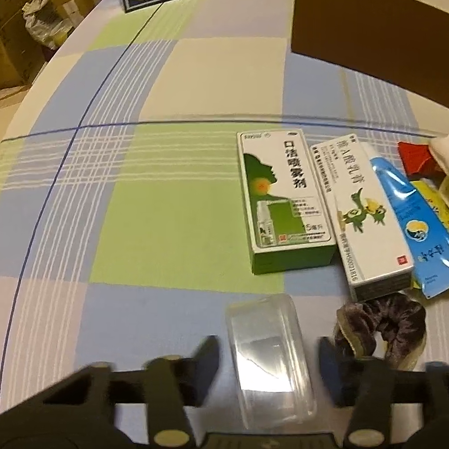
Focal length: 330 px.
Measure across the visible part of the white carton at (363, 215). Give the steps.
Actual size ≈ 3.9 cm
Edges: (332, 224), (391, 208)
Size in the image = √((391 − 332)² + (224 − 208)²) = 61 px
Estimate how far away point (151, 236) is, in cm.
24.8
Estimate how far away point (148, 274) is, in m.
0.23
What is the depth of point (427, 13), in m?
0.24
